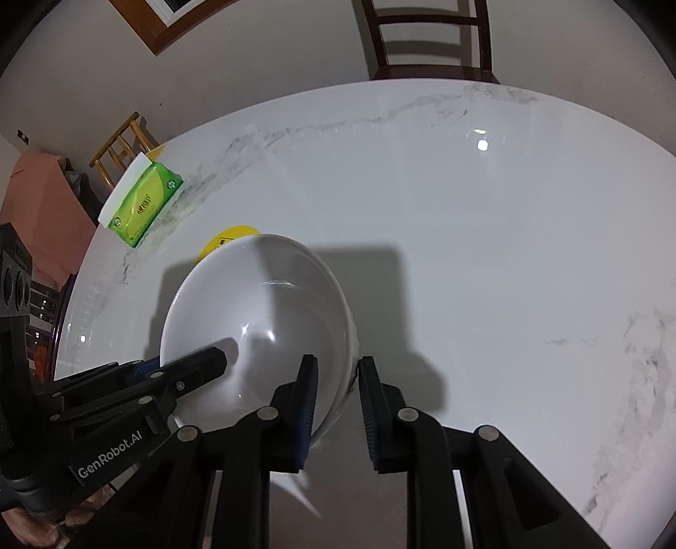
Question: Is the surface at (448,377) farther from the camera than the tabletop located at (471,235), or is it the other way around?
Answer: tabletop located at (471,235)

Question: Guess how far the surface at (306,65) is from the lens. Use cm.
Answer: 74.1

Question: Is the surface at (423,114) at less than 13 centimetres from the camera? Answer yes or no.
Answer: No

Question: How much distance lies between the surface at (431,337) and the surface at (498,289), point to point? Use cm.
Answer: 5.9

